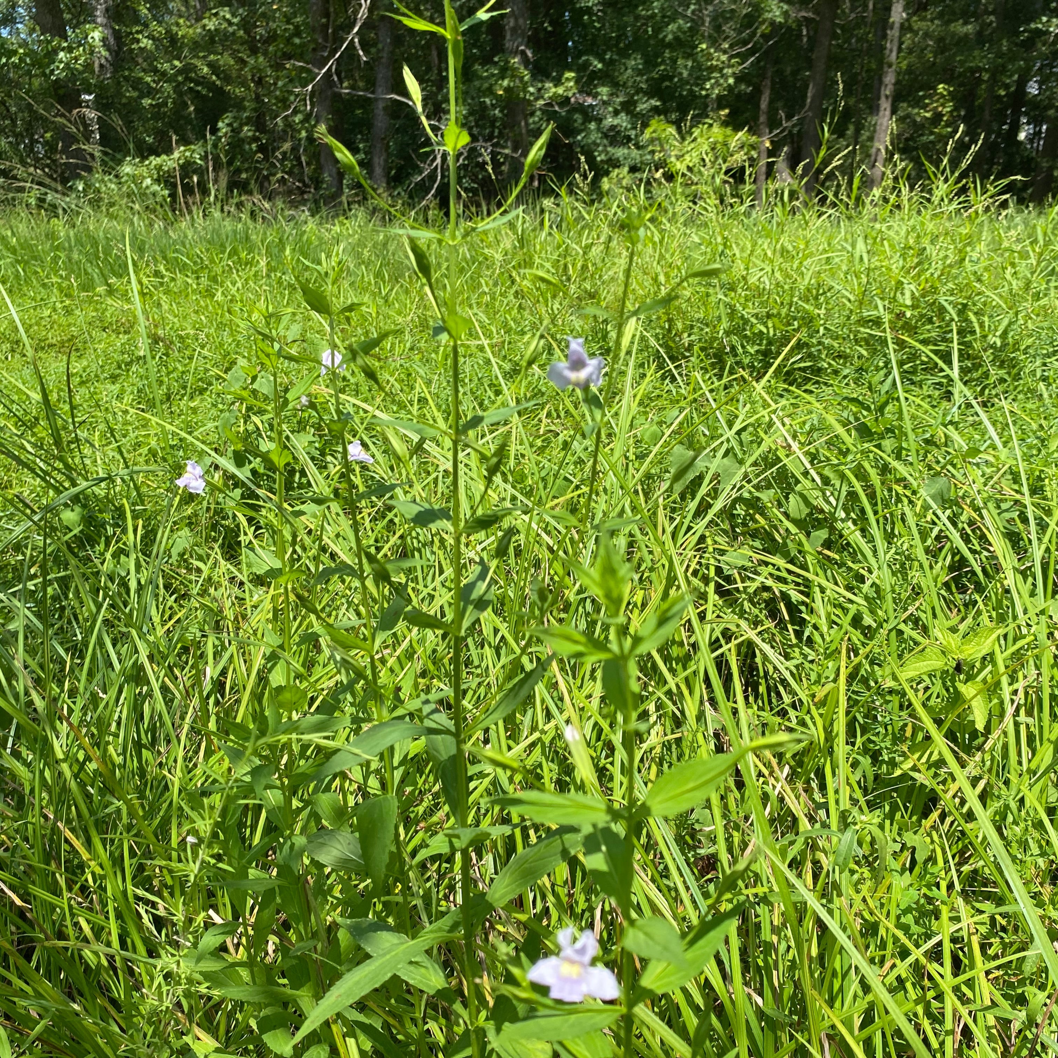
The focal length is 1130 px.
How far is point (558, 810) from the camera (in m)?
0.353
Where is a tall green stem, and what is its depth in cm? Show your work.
Location: (460, 639)
Edge pixels: (445, 2), (475, 1054)
Size in the image = sqrt((475 - 445)^2 + (1054 - 2)^2) = 1052 px
Real size ≈ 39.7 cm
Depth = focal length * real size / size in the image = 1130 * 39.7 / 1052 = 42.6 cm
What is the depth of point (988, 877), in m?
0.606
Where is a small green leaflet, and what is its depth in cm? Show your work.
Location: (377, 973)
Edge pixels: (294, 1037), (459, 914)
Size in the image = sqrt((459 - 294)^2 + (1037 - 914)^2) = 206 px
Real size ≈ 7.5 cm
Depth = focal length * real size / size in the image = 1130 * 7.5 / 206 = 41.1 cm
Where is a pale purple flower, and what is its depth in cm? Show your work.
Location: (575, 970)
Edge pixels: (542, 959), (620, 990)
Size in the image = sqrt((620 - 542)^2 + (990 - 959)^2) = 84 px
Real size ≈ 2.5 cm
Depth = focal length * real size / size in the image = 1130 * 2.5 / 84 = 33.6 cm
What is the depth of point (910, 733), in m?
0.668
